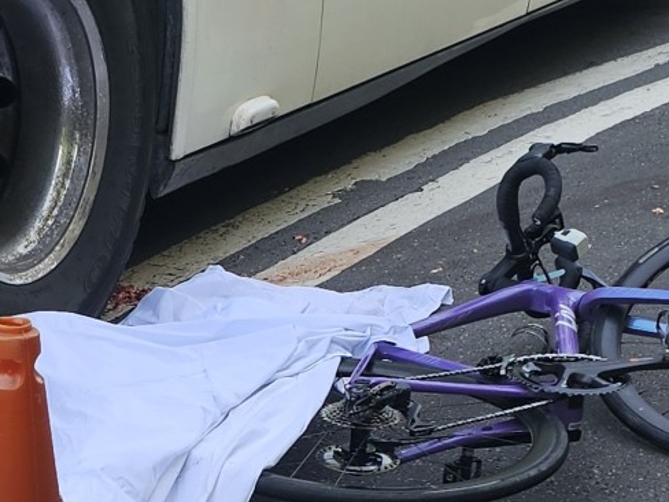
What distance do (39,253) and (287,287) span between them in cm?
70

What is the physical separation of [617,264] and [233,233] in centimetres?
122

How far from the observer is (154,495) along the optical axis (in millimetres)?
3200

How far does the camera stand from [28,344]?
2138 mm

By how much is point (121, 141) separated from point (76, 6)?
405 mm

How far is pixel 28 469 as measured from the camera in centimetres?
217

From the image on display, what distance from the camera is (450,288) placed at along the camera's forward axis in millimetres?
4535

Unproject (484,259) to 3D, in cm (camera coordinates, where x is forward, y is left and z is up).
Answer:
(485, -45, -3)

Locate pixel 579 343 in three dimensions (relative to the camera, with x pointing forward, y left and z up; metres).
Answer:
(3.77, -0.57, -0.21)

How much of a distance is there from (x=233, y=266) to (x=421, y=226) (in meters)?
0.64

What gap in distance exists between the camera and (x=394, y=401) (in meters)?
3.43

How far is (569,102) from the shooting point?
6374mm

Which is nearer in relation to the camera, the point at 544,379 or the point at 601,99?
the point at 544,379

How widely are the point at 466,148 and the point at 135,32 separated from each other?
1.95m

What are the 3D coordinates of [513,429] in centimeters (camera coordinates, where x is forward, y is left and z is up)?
(349, -38, -38)

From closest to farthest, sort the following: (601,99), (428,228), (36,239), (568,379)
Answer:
(568,379) < (36,239) < (428,228) < (601,99)

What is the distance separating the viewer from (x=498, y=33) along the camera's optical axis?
602cm

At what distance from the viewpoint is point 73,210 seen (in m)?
4.22

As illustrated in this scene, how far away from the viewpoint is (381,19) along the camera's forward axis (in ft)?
16.8

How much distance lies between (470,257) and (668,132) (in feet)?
4.83

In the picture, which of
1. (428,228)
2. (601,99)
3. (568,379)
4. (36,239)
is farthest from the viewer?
(601,99)

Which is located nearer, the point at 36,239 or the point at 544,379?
the point at 544,379

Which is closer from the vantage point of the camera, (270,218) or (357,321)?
(357,321)
